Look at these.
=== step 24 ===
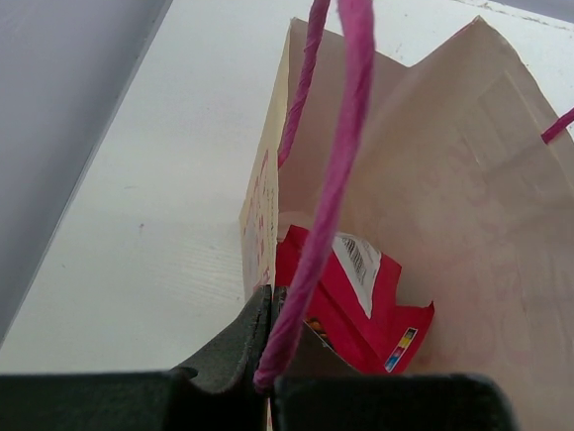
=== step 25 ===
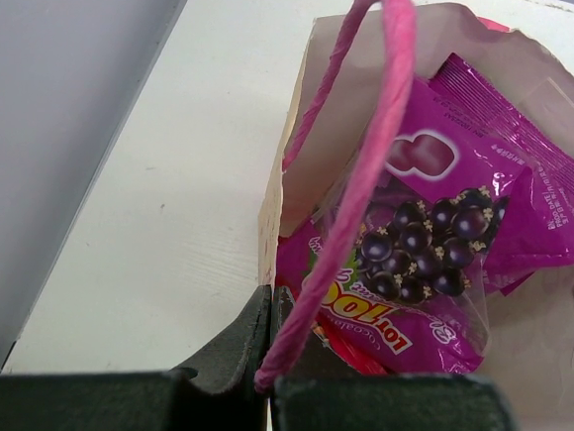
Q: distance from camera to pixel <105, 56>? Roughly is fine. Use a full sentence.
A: Pixel <105, 56> lies at roughly 45 cm from the camera.
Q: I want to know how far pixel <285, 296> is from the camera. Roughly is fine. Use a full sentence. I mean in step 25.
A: The depth of pixel <285, 296> is 13 cm.
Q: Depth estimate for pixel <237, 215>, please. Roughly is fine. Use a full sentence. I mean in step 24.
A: The estimated depth of pixel <237, 215> from the camera is 43 cm.
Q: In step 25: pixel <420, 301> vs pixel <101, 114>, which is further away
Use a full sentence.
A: Between pixel <420, 301> and pixel <101, 114>, the greater distance from the camera belongs to pixel <101, 114>.
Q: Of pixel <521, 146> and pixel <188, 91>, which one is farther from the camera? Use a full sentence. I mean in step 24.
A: Of pixel <188, 91> and pixel <521, 146>, the one with the larger depth is pixel <188, 91>.
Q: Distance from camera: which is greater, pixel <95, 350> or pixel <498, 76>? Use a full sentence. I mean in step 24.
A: Out of pixel <95, 350> and pixel <498, 76>, the one further from the camera is pixel <95, 350>.
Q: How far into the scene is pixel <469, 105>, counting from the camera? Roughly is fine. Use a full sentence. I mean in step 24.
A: From the lens, pixel <469, 105> is about 21 cm away.
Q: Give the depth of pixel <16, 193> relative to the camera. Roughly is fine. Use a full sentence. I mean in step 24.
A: The camera is separated from pixel <16, 193> by 39 cm.
